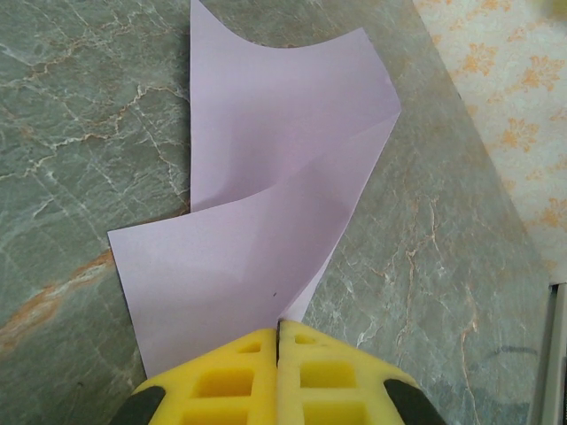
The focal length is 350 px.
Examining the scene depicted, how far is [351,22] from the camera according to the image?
29.2 centimetres

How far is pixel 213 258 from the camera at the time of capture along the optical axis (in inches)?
4.40

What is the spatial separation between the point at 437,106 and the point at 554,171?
28.6cm

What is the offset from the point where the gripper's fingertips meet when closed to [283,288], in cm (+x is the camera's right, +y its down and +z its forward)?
(0.1, -0.8, 3.3)

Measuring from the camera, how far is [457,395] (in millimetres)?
189

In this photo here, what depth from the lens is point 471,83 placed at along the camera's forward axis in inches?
23.23

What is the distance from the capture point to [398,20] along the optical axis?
0.415 m

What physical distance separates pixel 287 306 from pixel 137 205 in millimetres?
61

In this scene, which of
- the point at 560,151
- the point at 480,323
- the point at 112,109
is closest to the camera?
the point at 112,109

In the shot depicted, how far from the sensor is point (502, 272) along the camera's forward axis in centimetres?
33.4

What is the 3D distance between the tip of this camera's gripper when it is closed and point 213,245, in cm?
3.9

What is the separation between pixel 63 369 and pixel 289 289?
73 mm

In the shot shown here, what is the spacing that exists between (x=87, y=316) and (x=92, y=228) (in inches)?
0.87

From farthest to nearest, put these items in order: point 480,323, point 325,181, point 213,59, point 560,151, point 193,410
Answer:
point 560,151
point 480,323
point 325,181
point 213,59
point 193,410

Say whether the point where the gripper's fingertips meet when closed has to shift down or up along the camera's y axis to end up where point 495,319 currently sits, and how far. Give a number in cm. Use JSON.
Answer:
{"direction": "down", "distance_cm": 4.9}

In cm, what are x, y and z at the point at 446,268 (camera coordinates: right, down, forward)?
(11.6, 3.8, 24.1)

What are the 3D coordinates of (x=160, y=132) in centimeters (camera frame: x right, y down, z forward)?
(-4.0, -2.7, 11.6)

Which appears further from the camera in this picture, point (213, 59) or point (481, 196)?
point (481, 196)

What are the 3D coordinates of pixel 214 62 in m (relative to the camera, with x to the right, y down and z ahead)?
(-0.027, -0.064, 0.147)

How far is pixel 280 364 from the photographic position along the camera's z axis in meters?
0.069

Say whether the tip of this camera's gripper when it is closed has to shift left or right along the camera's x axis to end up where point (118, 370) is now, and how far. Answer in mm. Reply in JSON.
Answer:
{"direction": "left", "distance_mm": 40}

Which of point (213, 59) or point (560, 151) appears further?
point (560, 151)

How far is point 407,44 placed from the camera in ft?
1.325

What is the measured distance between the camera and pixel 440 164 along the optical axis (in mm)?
321

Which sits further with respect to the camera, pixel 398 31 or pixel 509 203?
pixel 509 203

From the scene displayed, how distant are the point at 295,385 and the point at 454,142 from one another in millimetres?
395

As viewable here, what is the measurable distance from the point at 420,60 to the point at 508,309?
296mm
